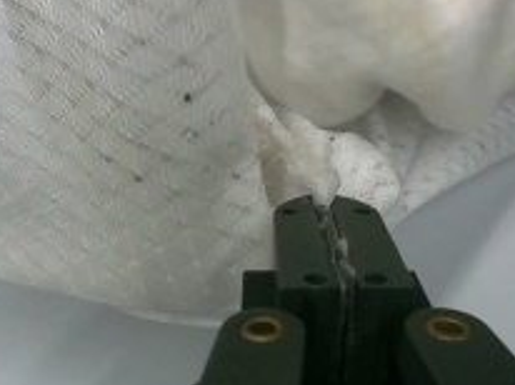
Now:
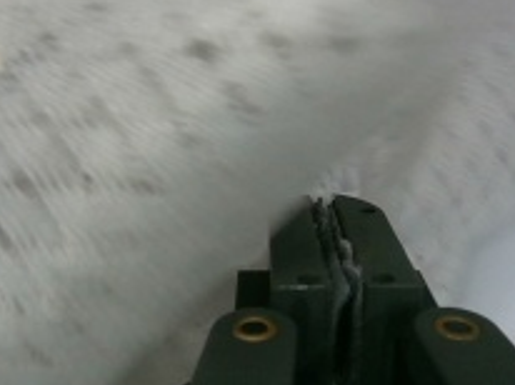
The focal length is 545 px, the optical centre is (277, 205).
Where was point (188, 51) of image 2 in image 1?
[174, 92]
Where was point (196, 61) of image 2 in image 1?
[180, 98]
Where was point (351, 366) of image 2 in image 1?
on the gripper
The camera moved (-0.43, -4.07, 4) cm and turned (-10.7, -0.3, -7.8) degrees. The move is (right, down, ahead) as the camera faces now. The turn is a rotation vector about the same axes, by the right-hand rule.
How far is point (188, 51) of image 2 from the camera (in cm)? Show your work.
Same point in image 1: (174, 92)
Lens distortion: small
Corrected for the turn = (174, 92) rotated by (10.7, 0.3, 7.8) degrees = (195, -33)
Parallax in y = -33 - 51 = -84 px
Pixels from centre = -33 - 205 = -238 px
Depth = (focal length × move down - pixels from centre × move ahead) / parallax = (545 × (-4.07) - (-238) × 4) / (-84) = (-2218.15 - (-952)) / (-84) = -1266.15 / (-84) = 15.1 cm
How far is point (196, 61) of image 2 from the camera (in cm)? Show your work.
Same point in image 1: (180, 98)
Lens distortion: small
Corrected for the turn = (180, 98) rotated by (10.7, 0.3, 7.8) degrees = (201, -26)
Parallax in y = -26 - 61 = -87 px
Pixels from centre = -26 - 205 = -231 px
Depth = (focal length × move down - pixels from centre × move ahead) / parallax = (545 × (-4.07) - (-231) × 4) / (-87) = (-2218.15 - (-924)) / (-87) = -1294.15 / (-87) = 14.9 cm
